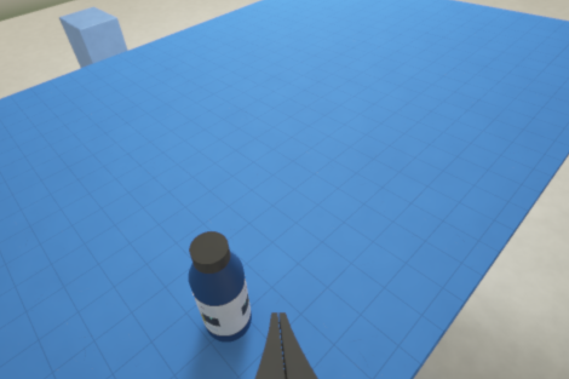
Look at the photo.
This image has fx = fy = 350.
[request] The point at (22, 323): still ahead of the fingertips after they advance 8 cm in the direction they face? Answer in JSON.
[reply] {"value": true}
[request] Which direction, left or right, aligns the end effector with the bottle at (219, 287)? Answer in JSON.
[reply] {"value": "left"}
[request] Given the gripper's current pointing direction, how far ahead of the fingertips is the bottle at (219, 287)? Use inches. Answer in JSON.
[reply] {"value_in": 3.8}
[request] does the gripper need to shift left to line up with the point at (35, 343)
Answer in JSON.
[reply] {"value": true}
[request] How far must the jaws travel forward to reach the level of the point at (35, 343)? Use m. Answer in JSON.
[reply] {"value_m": 0.150}
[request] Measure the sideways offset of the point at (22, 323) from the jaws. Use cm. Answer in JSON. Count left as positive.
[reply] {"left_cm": 24.7}
